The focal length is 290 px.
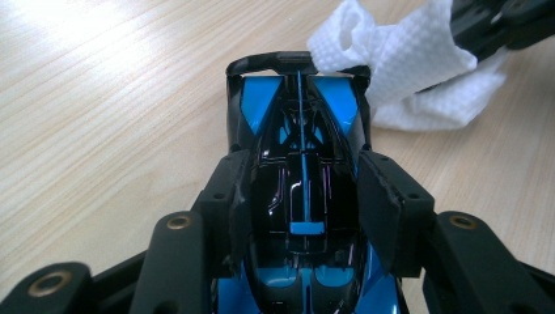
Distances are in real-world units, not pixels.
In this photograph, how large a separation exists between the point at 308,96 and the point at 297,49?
0.075 meters

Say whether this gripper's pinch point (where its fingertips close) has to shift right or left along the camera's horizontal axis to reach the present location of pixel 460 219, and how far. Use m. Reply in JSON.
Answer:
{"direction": "right", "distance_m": 0.033}

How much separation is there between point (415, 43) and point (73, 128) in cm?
17.7

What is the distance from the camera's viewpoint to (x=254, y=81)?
0.135 metres

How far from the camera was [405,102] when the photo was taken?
0.147 metres

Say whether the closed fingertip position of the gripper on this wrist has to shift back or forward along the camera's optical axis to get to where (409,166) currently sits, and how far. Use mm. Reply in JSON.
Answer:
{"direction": "forward", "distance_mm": 34}

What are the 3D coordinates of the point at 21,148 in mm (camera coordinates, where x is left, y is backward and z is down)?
(135, -148, -5)

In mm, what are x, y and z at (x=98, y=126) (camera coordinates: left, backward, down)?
(99, -156, -17)

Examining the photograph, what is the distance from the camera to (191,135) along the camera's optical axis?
155mm

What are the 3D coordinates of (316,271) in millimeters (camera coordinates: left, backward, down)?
(-13, -97, 39)

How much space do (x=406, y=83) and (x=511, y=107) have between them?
9.0cm

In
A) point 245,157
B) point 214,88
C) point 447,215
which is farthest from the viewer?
point 214,88

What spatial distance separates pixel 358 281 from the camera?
9.4cm

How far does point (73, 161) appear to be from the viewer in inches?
5.69

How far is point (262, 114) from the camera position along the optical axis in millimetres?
126

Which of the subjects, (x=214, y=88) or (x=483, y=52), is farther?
(x=214, y=88)

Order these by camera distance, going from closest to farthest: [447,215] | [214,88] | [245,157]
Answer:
1. [447,215]
2. [245,157]
3. [214,88]

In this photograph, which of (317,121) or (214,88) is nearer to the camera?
(317,121)

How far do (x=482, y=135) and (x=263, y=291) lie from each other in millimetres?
148

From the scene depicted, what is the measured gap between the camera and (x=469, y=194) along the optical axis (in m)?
0.141

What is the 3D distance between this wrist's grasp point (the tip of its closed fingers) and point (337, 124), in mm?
28

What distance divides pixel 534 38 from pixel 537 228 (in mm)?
86

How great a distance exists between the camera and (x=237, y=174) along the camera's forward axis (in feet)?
0.266

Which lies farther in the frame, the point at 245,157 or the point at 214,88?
the point at 214,88

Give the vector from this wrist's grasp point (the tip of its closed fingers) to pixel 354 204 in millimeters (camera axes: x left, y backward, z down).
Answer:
(-15, 22, 8)

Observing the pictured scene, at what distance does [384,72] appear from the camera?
13.3cm

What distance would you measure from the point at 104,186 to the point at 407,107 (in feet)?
0.520
